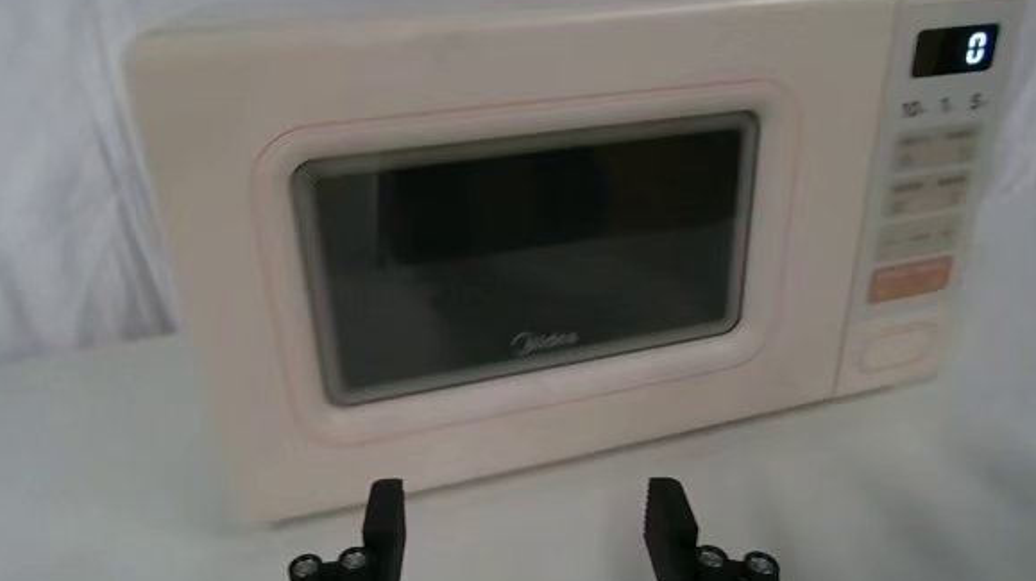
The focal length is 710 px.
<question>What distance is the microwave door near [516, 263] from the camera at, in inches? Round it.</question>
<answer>Roughly 14 in</answer>
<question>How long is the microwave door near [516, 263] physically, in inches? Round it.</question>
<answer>Roughly 9 in</answer>
